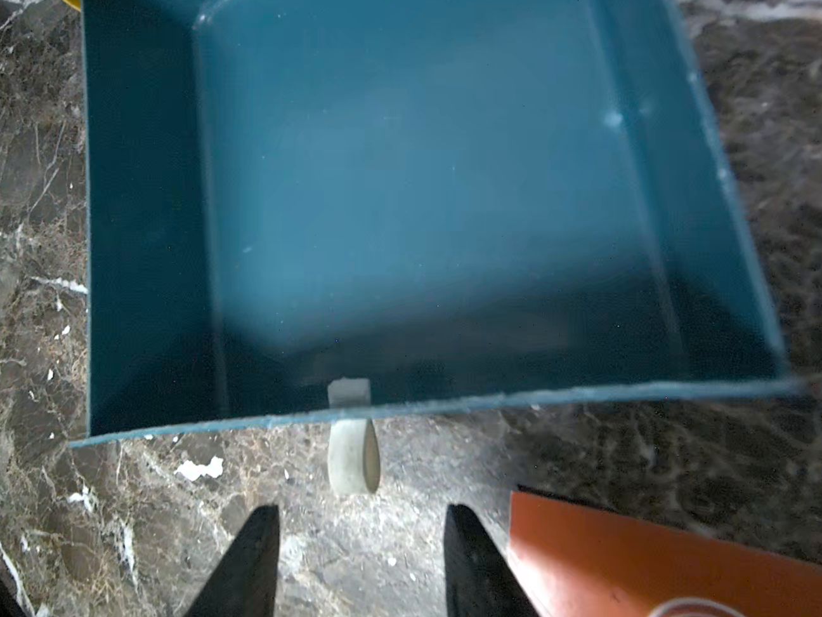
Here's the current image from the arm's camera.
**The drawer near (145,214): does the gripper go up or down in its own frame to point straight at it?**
up

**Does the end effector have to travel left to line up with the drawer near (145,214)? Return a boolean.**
true

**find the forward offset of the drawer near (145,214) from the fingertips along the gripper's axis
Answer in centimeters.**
10.9 cm

